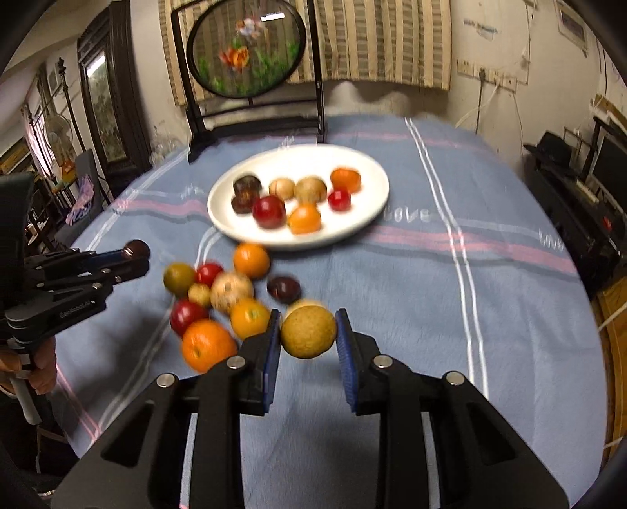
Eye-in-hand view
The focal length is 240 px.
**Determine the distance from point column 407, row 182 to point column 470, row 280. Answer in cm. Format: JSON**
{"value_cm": 19.6}

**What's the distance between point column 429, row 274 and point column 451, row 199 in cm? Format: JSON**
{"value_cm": 15.7}

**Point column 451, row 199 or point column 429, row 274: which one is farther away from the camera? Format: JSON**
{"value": "point column 451, row 199"}

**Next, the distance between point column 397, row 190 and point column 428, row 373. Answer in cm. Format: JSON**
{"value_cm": 26.2}

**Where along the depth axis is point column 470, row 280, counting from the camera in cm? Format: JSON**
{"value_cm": 21.5}

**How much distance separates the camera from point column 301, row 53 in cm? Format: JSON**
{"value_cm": 39.1}

